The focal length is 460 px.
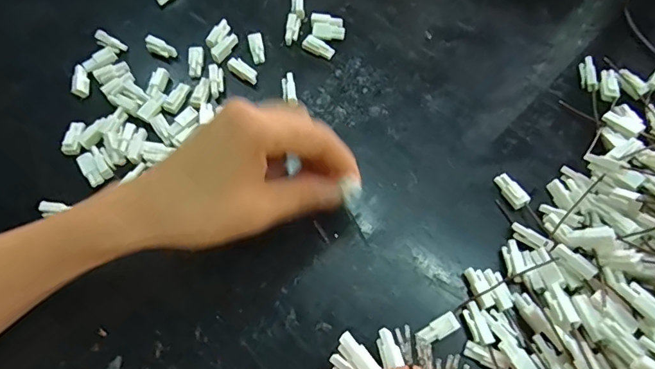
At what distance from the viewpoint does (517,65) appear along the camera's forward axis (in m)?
0.36

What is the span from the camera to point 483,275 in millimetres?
282

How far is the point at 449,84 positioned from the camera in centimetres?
35.4

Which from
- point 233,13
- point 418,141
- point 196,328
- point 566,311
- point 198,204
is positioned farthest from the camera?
point 233,13

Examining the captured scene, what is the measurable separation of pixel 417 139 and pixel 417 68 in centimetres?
6.4

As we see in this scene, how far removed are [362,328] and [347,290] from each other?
2.4 cm

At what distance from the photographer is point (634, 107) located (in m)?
0.33

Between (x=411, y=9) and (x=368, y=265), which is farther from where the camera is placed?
(x=411, y=9)

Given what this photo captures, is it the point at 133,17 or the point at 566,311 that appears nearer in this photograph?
the point at 566,311

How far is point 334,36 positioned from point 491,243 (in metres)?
0.20

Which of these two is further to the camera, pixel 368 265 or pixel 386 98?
pixel 386 98

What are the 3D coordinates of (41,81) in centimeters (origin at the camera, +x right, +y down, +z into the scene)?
(-50.3, -18.1, 81.3)

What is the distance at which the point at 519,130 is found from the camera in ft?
1.09

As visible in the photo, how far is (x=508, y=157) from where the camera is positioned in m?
0.32

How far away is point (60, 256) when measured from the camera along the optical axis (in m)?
0.24

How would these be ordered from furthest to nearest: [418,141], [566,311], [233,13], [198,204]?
1. [233,13]
2. [418,141]
3. [566,311]
4. [198,204]

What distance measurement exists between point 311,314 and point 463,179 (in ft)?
0.45

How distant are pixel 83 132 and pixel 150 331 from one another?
0.513 feet

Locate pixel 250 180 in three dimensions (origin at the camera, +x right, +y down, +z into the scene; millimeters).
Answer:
(-39, -2, 236)

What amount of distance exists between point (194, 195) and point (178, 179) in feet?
0.04

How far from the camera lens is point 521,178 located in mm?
318

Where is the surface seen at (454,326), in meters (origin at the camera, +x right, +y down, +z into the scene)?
(0.074, 0.083, 0.270)

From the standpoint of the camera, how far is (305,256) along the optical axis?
0.985 feet
